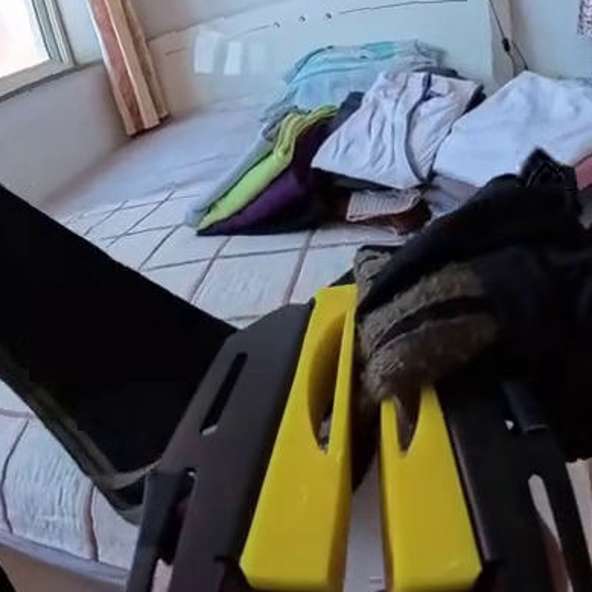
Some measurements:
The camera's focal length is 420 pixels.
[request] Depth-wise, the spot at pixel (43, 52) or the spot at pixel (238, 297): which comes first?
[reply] the spot at pixel (238, 297)
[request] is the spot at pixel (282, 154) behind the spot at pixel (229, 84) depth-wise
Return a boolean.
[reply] false
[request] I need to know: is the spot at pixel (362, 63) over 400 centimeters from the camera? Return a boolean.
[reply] false
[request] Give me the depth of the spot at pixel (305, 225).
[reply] 84.1 centimeters
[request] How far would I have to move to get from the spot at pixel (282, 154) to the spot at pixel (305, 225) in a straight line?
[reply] 14.6 centimeters
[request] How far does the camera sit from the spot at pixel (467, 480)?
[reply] 6.5 centimeters
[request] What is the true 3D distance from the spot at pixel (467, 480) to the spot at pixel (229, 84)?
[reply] 259.5 centimeters
